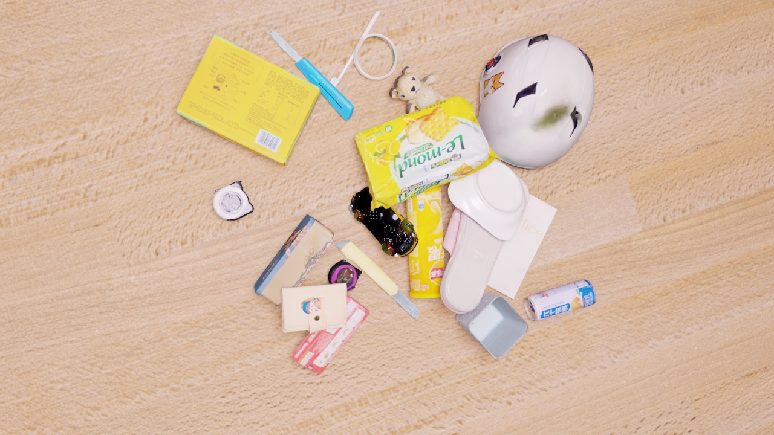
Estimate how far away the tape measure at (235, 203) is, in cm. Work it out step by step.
Opposite edges: (214, 210), (246, 194)
Real size parallel to the image plane ≈ 6.7 cm
Apparent size = √((246 − 214)² + (210 − 194)²) = 36 px
Focal length ≈ 550 px
Distance = focal length × real size ÷ apparent size = 550 × 6.7 ÷ 36 = 102.4 cm
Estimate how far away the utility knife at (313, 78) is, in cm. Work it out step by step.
Opposite edges: (270, 31), (351, 114)
Real size parallel to the image plane ≈ 22.0 cm
Apparent size = √((351 − 270)² + (114 − 31)²) = 116 px
Distance = focal length × real size ÷ apparent size = 550 × 22.0 ÷ 116 = 104.3 cm
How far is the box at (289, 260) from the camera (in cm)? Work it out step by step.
Opposite edges: (322, 224), (266, 298)
Real size parallel to the image plane ≈ 16.9 cm
Apparent size = √((322 − 266)² + (298 − 224)²) = 93 px
Distance = focal length × real size ÷ apparent size = 550 × 16.9 ÷ 93 = 99.9 cm
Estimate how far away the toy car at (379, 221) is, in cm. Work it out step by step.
Opposite edges: (357, 191), (410, 252)
Real size parallel to the image plane ≈ 15.2 cm
Apparent size = √((410 − 357)² + (252 − 191)²) = 81 px
Distance = focal length × real size ÷ apparent size = 550 × 15.2 ÷ 81 = 103.2 cm
